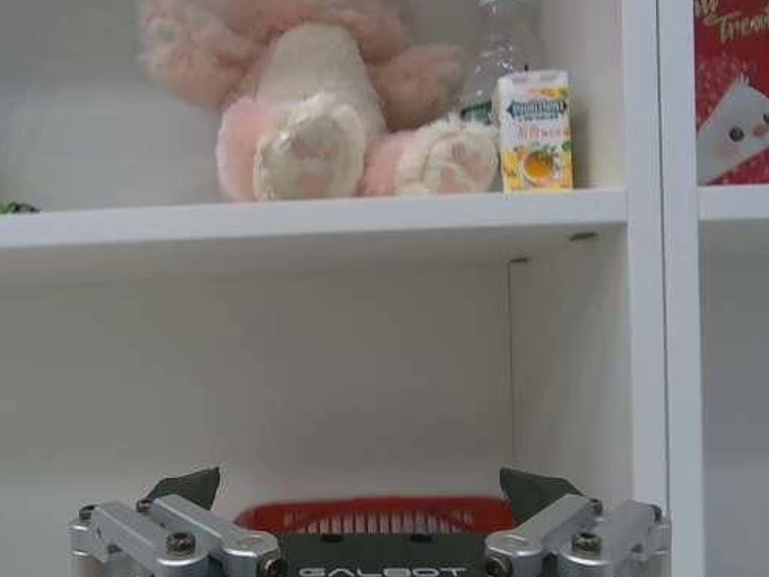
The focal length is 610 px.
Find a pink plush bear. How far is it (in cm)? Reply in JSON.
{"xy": [316, 78], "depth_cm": 40.7}
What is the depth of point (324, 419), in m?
0.55
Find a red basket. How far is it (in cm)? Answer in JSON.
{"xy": [367, 514], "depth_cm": 54.3}
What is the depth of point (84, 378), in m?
0.55
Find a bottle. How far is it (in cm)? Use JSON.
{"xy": [509, 50], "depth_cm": 41.3}
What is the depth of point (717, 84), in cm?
46.2
